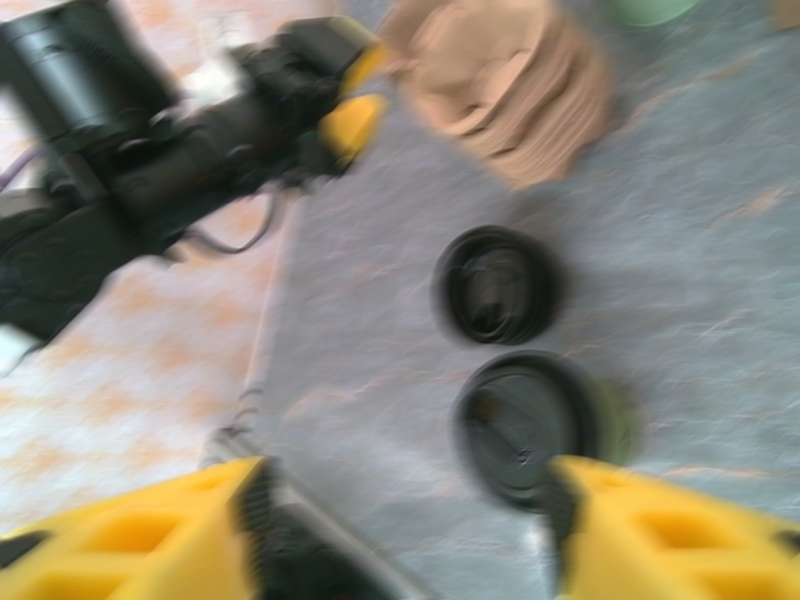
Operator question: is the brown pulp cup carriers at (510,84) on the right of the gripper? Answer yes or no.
Yes.

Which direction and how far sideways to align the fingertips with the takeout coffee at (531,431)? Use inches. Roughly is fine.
Right: 3 inches.

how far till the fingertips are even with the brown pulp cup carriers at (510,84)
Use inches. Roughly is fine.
10 inches.

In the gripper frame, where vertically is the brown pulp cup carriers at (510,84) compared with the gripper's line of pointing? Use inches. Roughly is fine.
Up: 2 inches.

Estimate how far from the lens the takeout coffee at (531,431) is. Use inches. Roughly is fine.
10 inches.

